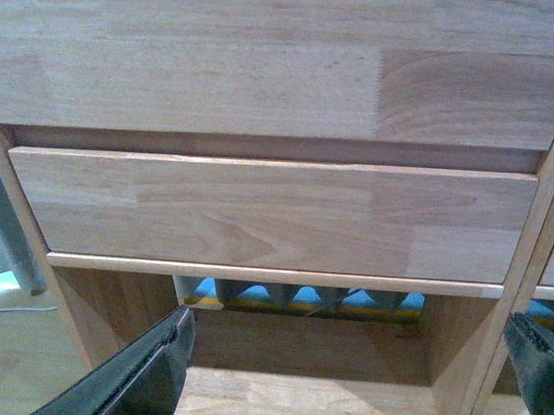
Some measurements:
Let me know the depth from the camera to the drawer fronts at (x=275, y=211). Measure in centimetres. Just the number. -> 42.0
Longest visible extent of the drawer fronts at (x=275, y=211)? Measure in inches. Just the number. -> 21.4
